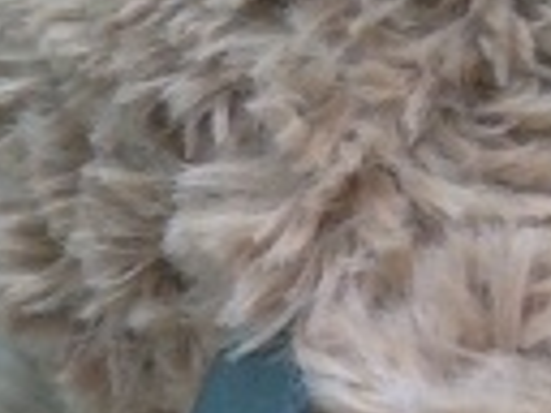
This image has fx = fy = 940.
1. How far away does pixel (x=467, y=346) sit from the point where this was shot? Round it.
Around 8 centimeters.
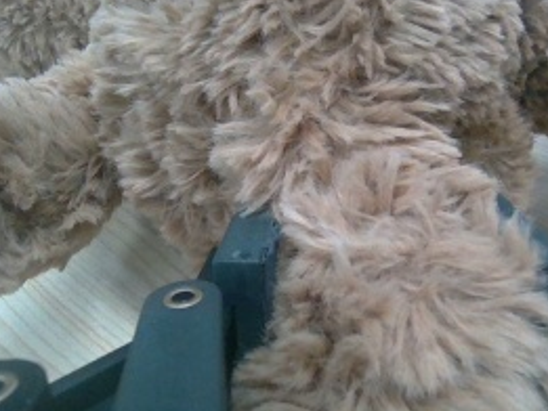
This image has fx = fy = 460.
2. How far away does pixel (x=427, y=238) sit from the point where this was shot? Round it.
Around 7 centimeters.
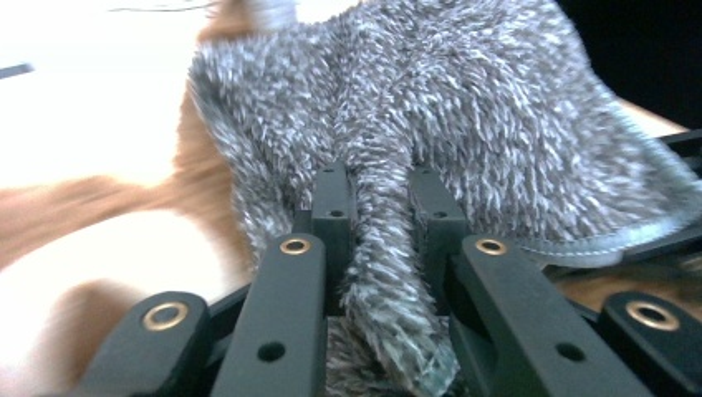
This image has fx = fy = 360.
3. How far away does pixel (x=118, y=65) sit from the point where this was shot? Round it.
Around 35 centimeters.
